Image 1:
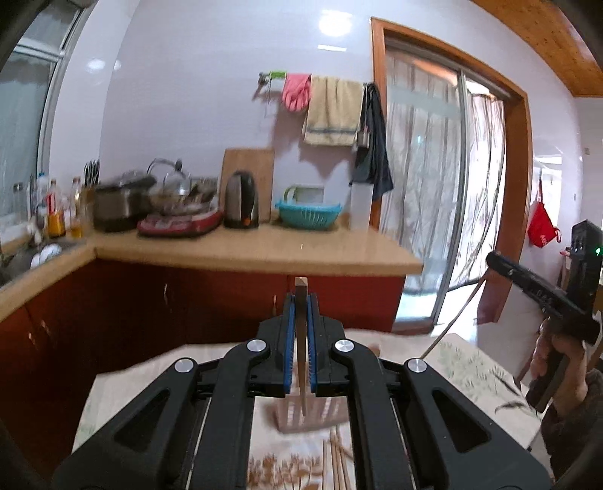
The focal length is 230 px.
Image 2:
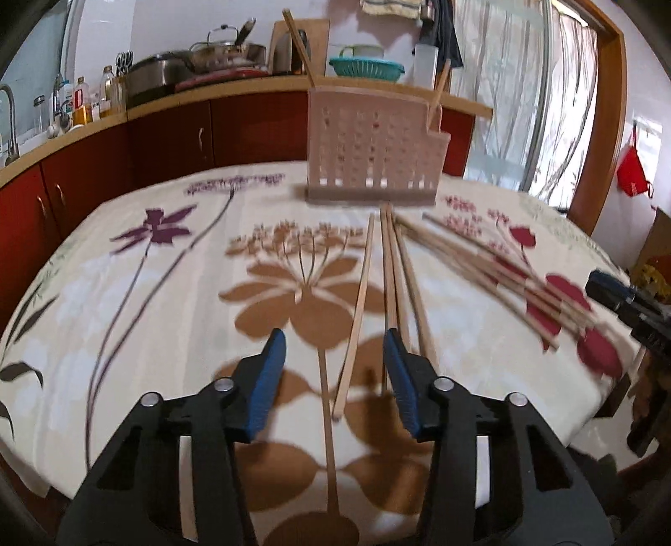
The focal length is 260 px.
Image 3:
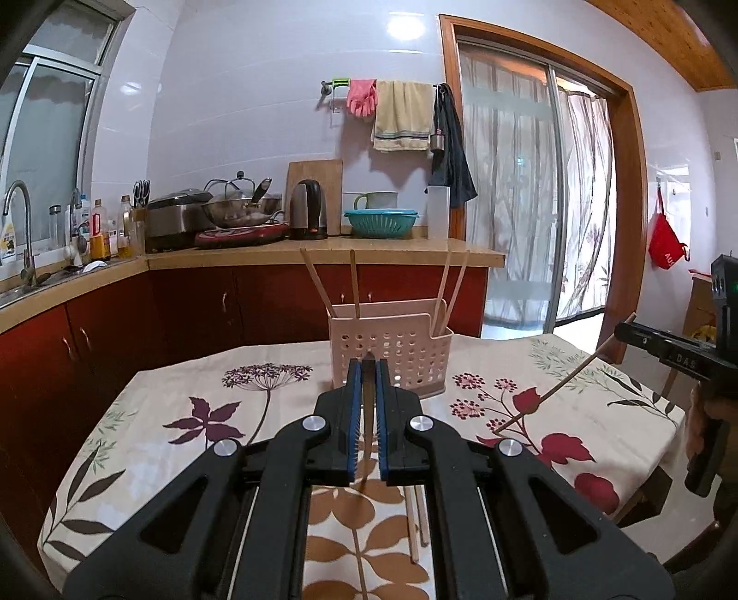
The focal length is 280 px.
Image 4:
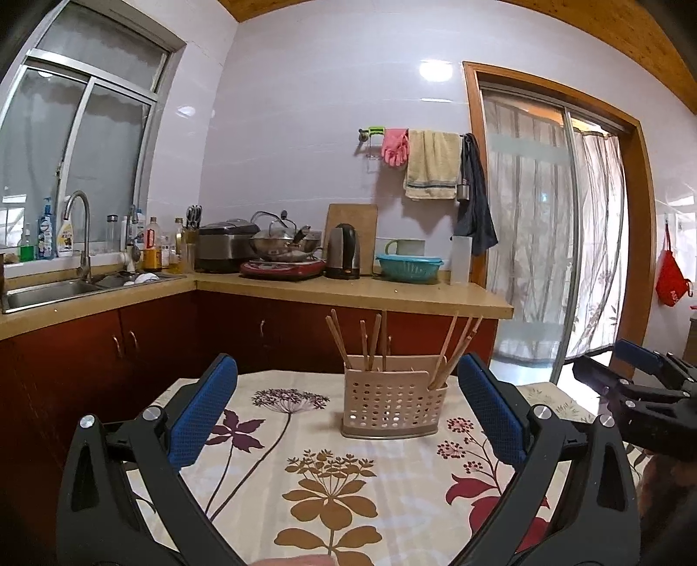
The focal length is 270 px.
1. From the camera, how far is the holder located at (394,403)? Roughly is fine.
41 cm
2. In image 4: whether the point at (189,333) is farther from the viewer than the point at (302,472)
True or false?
true
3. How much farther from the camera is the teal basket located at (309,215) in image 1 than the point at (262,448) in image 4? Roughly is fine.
52 cm
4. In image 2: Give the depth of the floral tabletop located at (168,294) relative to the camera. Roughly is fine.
18 cm
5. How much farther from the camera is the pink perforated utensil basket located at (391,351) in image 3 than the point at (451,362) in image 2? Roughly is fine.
24 cm
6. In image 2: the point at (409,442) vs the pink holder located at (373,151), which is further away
the pink holder located at (373,151)
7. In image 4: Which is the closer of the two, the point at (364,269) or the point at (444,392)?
the point at (444,392)
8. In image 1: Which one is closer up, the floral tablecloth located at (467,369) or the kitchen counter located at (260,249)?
the floral tablecloth
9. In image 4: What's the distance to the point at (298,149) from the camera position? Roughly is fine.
135 cm
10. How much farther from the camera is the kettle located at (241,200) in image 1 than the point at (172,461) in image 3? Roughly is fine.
60 cm
